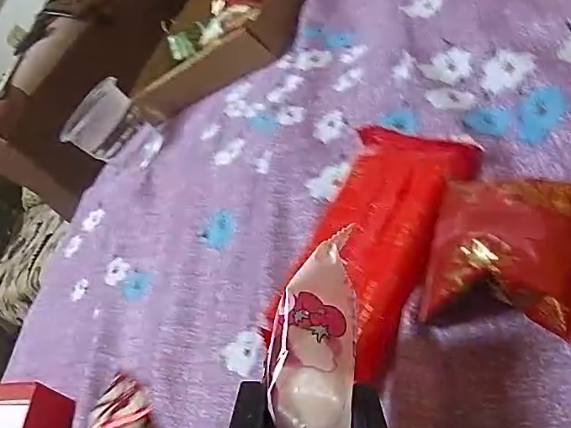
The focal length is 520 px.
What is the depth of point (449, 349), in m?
0.16
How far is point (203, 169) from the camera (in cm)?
34.1
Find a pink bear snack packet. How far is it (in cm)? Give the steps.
Position in the image: (310, 355)
Opposite edges: (268, 387), (352, 390)
Apparent size = √((352 − 268)² + (390 − 387)²) = 84 px
True size ≈ 1.9 cm
Depth = focal length × true size ÷ apparent size = 520 × 1.9 ÷ 84 = 11.8 cm
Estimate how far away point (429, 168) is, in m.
0.18
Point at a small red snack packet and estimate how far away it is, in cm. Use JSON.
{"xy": [520, 237], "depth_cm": 13.2}
